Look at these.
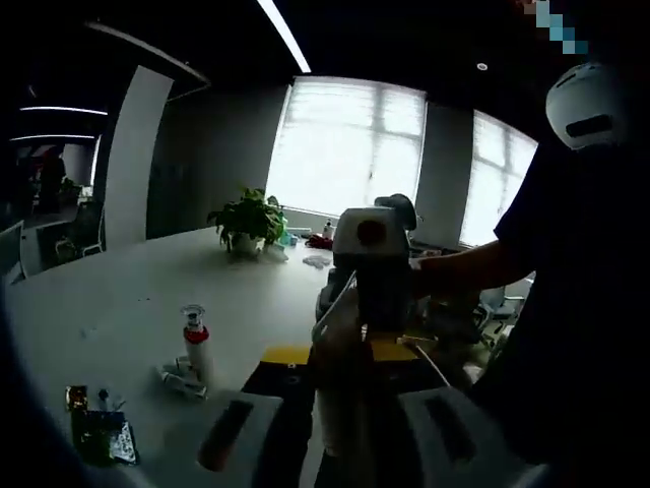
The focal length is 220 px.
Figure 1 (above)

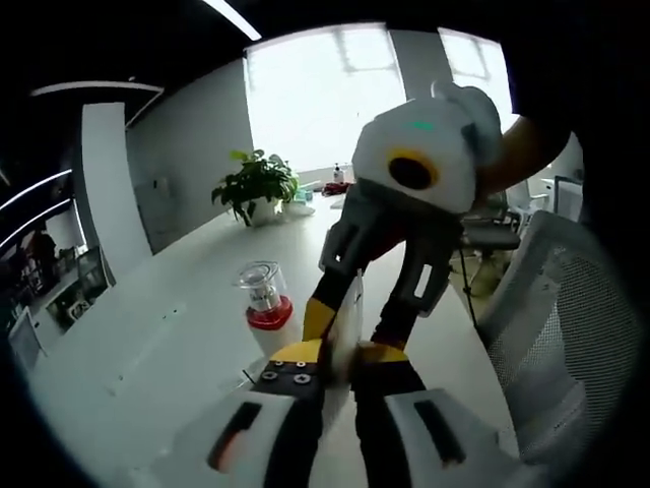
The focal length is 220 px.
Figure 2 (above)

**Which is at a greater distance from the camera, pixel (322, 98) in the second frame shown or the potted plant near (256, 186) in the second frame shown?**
pixel (322, 98) in the second frame shown

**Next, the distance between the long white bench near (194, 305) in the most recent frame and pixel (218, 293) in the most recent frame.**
0.07 m

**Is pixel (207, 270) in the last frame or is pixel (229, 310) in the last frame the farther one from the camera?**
pixel (207, 270) in the last frame

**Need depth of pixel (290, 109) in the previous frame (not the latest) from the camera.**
2.36 m

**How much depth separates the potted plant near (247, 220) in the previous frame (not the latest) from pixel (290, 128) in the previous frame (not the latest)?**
1.44 m

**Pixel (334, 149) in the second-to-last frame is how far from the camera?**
2.36 m

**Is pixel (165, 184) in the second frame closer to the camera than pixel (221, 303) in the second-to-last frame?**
no

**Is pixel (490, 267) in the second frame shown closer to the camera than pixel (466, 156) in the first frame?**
yes

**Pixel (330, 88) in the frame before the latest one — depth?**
2.22 m

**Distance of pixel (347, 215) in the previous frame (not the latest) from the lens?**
0.20 m

